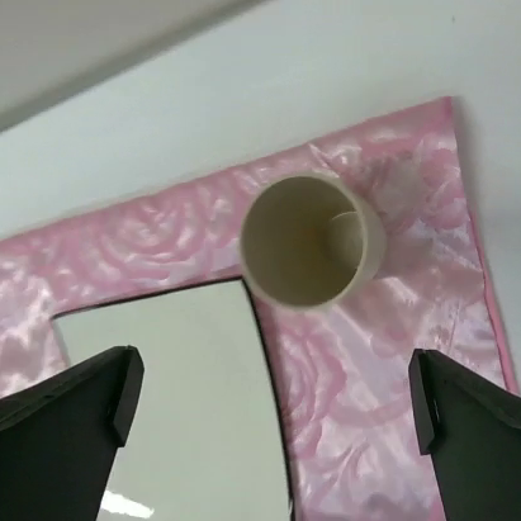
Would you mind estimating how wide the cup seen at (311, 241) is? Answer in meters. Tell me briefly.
The width across the cup seen at (311, 241) works out to 0.078 m.

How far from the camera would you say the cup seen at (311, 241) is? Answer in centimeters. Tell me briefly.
The distance between the lens and the cup seen at (311, 241) is 34.7 cm.

